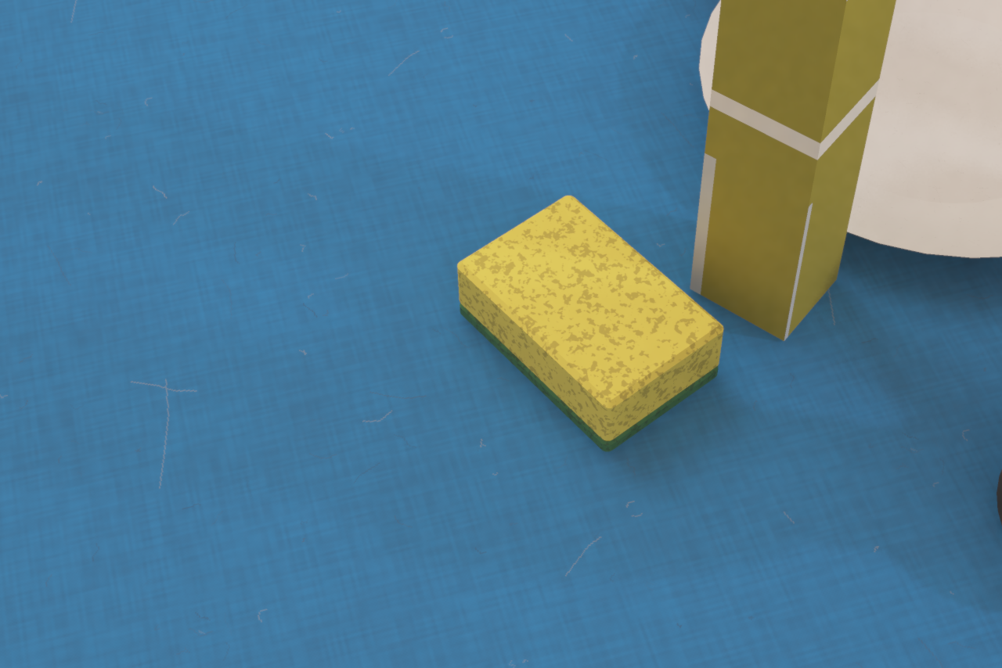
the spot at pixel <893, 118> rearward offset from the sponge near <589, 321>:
9.8 cm.
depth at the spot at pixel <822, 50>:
53.6 cm.
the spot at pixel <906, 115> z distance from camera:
71.8 cm.
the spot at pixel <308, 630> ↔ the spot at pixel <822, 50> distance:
25.7 cm.
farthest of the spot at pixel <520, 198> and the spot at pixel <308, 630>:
The spot at pixel <520, 198>.
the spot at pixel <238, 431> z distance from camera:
62.8 cm.
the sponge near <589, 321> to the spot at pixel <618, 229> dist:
7.9 cm.
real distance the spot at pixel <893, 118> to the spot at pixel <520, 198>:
16.3 cm.
